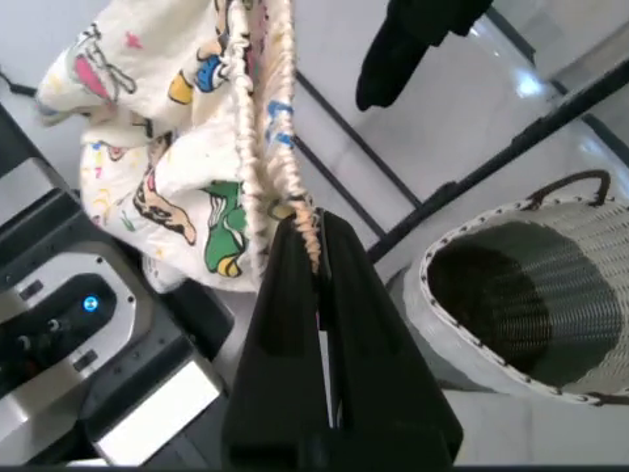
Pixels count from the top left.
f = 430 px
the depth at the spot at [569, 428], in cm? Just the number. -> 111.2
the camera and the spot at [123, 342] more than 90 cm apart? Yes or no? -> no
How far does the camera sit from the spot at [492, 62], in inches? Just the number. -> 55.5
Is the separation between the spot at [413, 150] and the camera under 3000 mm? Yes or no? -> yes
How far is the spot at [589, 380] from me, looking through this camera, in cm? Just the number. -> 75.4
